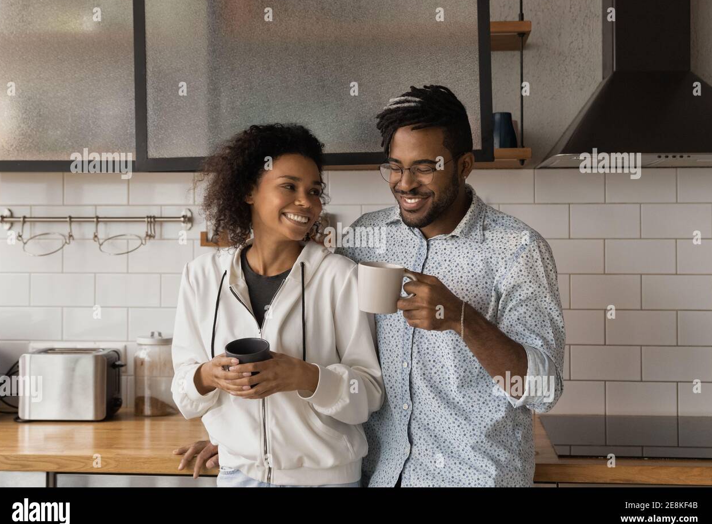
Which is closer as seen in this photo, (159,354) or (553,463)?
(553,463)

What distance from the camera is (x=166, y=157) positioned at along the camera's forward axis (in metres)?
2.11

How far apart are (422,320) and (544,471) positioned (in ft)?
2.28

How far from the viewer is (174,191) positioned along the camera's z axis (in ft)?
7.84

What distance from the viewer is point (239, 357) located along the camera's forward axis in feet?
4.14

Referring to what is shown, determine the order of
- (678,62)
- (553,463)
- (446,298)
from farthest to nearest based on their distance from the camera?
1. (678,62)
2. (553,463)
3. (446,298)

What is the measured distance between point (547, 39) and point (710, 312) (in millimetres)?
1064

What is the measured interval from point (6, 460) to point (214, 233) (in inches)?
32.8

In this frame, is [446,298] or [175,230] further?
[175,230]

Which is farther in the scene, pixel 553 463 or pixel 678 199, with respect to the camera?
pixel 678 199

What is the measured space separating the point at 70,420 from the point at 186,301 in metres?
0.89

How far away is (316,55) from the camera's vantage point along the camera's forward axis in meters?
2.05

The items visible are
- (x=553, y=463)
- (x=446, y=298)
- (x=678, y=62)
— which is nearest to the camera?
(x=446, y=298)

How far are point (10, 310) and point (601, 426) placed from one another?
2.05 meters

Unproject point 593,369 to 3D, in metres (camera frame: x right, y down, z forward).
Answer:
(0.80, 0.36, 2.31)

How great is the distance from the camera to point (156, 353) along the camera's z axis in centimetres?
224

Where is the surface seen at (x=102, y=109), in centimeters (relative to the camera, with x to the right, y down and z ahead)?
(-81, -49, 219)

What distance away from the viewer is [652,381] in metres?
2.30

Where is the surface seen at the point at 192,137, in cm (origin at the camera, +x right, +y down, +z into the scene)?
(-50, -38, 210)

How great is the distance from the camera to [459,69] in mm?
1989

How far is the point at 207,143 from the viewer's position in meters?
2.09

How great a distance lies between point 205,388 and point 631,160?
55.5 inches

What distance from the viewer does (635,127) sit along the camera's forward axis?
1940mm
